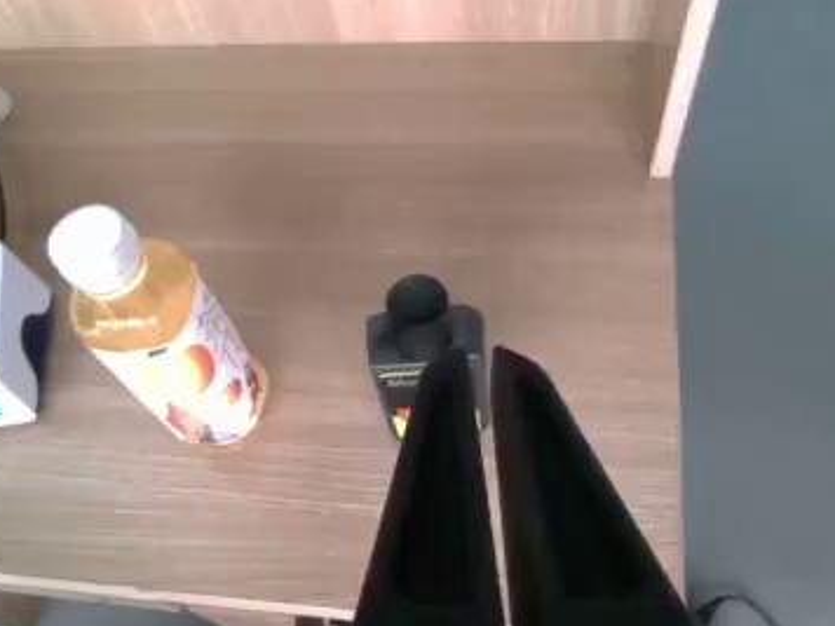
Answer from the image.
Query: From this photo, how wide is the bottle @ (151,322) (cm)? A rough figure will do. Format: JSON
Result: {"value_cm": 7}
Query: How far does the camera sit from the bottle @ (151,322) (cm)? A rough figure will do. Format: JSON
Result: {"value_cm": 40}
